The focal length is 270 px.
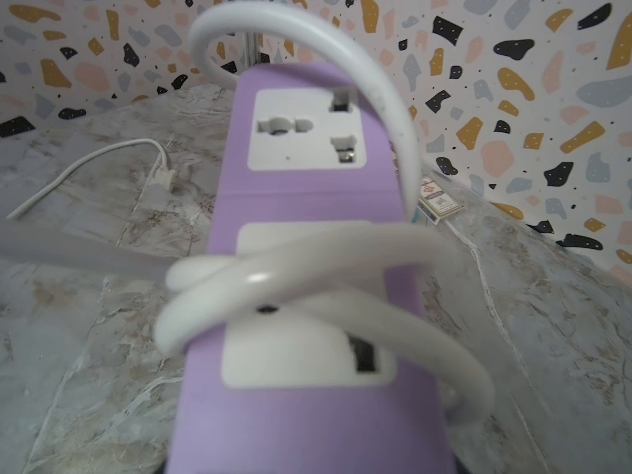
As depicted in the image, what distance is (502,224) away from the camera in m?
0.465

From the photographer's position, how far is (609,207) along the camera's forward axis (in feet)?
1.348

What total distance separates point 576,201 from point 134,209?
0.697 metres

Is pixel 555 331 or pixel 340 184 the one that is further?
pixel 555 331

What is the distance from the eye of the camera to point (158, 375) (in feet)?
0.894

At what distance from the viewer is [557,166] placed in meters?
0.430

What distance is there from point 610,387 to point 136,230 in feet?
2.066

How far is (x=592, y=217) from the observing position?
0.429 meters

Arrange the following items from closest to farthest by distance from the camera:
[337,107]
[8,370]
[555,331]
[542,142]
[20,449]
[337,107]
[20,449]
[8,370]
[555,331]
[542,142]

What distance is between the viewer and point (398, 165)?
8.0 cm

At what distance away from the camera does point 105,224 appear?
0.376 meters

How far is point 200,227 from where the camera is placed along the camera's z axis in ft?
1.285

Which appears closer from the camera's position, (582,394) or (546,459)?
(546,459)

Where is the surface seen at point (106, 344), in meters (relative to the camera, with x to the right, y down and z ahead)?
(-0.229, 0.109, 0.284)

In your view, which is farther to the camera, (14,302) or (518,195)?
(518,195)

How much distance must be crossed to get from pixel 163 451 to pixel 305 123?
29.6 cm

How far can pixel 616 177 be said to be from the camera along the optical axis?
0.391 m

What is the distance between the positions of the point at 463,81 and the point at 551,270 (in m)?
0.324

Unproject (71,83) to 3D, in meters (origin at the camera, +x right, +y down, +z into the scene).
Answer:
(-0.519, -0.303, 0.548)

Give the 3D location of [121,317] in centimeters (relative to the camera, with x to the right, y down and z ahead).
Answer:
(-22.5, 8.7, 30.3)

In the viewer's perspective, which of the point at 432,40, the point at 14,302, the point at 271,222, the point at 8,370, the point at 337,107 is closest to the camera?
the point at 271,222

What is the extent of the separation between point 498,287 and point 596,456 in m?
0.179

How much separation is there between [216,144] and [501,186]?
547 mm
